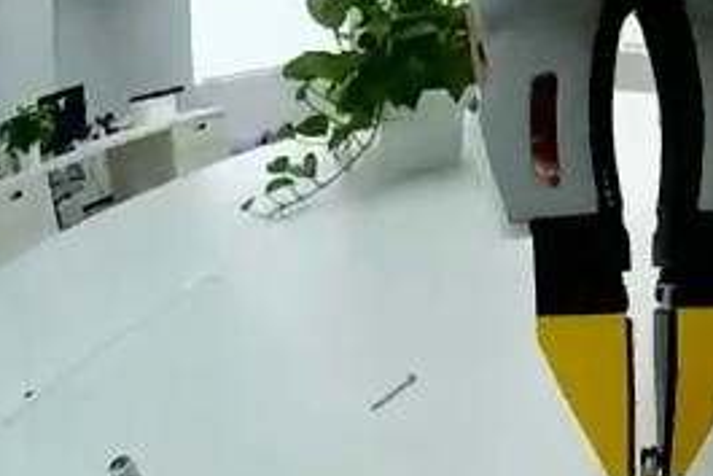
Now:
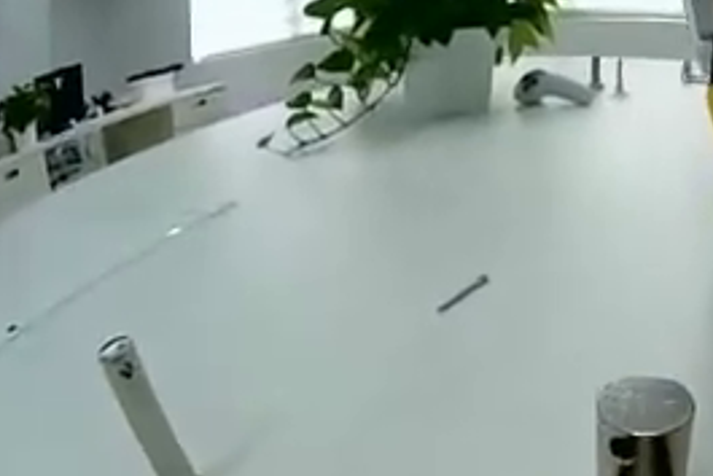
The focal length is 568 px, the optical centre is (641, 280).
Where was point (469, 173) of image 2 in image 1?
[425, 249]
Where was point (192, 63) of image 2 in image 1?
[193, 85]
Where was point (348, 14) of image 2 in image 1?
[321, 81]
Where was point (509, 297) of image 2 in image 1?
[442, 392]
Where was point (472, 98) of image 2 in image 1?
[445, 149]
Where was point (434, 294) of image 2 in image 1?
[373, 389]
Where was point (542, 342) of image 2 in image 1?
[450, 443]
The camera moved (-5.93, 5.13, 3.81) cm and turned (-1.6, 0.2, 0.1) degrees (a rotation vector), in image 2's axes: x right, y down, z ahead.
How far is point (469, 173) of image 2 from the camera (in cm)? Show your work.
Match in image 1: (425, 249)
Lens distortion: too large to triangulate
Depth by eye ≈ 49.1 cm
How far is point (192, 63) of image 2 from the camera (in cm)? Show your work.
Match in image 1: (193, 85)
Lens distortion: too large to triangulate
Depth by eye ≈ 274.5 cm
